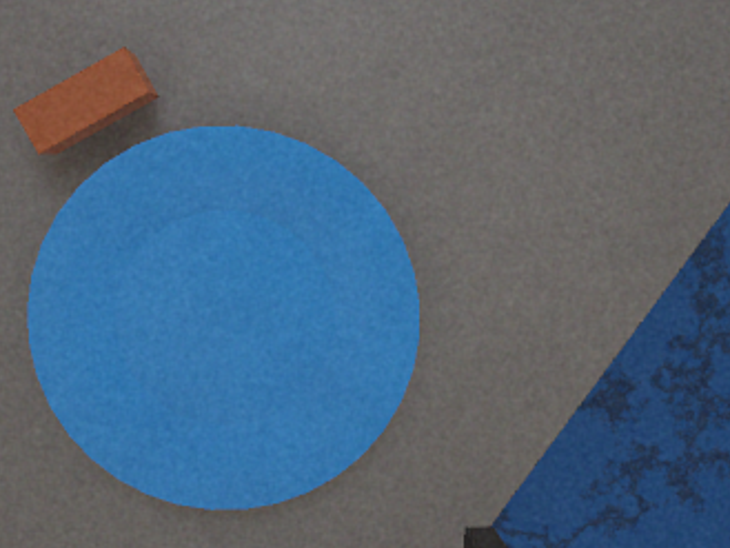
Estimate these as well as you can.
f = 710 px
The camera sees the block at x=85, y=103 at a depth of 14 inches.
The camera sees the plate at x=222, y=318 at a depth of 17 inches.
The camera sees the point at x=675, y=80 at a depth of 17 inches.
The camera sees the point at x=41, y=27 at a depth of 15 inches.
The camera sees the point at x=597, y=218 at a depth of 18 inches.
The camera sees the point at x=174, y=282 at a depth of 16 inches.
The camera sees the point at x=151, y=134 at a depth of 16 inches.
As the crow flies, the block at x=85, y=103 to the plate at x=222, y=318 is 6 inches.
